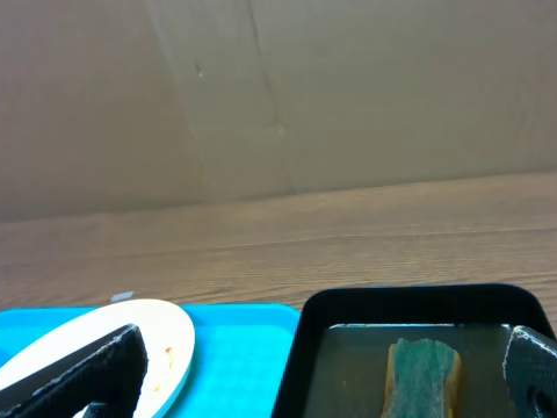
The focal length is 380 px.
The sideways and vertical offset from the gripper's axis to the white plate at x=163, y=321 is 16.1 cm left and 18.6 cm down.
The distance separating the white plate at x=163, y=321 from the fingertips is 32.9 cm.
